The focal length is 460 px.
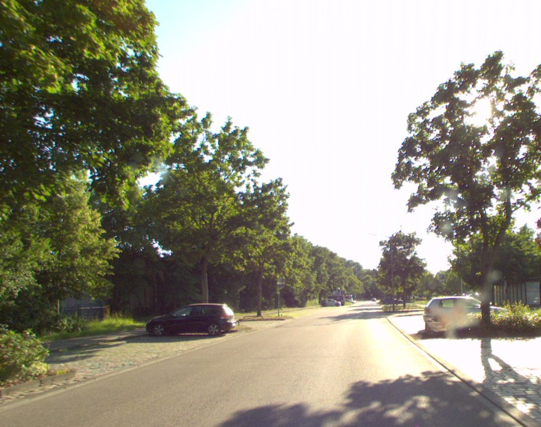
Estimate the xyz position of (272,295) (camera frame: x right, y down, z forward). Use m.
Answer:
(0.54, 11.99, 67.19)

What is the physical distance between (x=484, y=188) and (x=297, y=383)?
10.2m

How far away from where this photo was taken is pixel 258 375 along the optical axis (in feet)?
30.1

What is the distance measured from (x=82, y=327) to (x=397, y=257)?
134 ft

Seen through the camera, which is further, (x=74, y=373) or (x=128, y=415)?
(x=74, y=373)

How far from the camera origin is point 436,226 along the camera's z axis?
58.7 feet

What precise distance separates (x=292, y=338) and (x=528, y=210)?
415 inches

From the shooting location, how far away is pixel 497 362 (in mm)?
9239

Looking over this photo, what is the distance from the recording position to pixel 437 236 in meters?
17.1

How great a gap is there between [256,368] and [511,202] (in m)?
12.6

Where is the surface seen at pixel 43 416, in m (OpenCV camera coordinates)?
(-3.31, 2.98, 6.97)

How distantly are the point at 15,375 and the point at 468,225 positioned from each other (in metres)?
14.6

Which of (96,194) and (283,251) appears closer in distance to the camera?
(96,194)

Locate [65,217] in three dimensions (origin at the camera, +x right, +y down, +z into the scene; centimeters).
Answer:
(-1076, 47, 2698)

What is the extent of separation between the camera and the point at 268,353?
13.4 metres

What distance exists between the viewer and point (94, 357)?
48.1ft

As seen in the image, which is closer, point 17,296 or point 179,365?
point 179,365

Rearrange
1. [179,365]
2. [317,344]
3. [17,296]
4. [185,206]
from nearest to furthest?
[179,365] → [317,344] → [17,296] → [185,206]

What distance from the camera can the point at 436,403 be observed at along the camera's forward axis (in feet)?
19.8

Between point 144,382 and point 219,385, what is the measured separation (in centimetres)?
191

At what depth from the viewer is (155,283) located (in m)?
42.9

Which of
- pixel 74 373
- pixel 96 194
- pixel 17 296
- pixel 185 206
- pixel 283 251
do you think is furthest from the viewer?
pixel 283 251

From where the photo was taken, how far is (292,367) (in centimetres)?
1003
